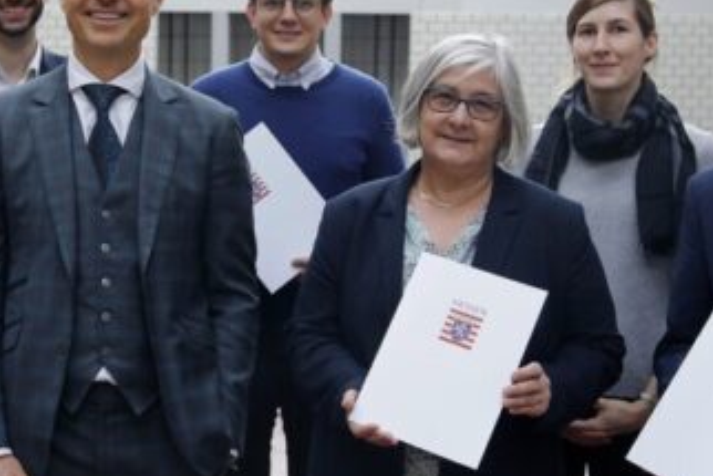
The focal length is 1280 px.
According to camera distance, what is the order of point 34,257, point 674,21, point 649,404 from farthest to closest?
1. point 674,21
2. point 649,404
3. point 34,257

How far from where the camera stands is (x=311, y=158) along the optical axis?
2879 mm

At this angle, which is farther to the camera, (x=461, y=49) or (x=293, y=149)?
(x=293, y=149)

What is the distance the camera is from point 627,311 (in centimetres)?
257

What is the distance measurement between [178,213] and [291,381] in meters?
0.84

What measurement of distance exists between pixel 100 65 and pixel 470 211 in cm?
68

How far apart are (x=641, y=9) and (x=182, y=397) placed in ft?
3.96

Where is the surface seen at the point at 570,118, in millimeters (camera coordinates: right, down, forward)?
(424, -239, 2593)

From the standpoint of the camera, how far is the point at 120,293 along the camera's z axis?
6.73ft

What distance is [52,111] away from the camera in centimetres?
207

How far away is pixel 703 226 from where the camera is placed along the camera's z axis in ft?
7.47

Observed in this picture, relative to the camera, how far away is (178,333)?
6.82 feet

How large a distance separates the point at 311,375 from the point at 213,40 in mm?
10919

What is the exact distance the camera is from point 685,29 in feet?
38.0

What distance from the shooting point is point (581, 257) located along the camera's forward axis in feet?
7.23

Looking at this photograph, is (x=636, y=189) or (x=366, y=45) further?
(x=366, y=45)

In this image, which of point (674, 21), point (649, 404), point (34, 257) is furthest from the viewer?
point (674, 21)

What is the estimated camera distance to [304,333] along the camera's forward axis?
2.23 m

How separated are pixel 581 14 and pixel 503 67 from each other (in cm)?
49

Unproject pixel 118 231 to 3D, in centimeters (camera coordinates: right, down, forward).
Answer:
(-39, -1, 206)

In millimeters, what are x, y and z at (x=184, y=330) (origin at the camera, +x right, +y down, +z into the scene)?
(-283, 153, 2091)

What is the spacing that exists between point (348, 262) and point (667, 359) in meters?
0.59

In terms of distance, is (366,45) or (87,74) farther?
(366,45)
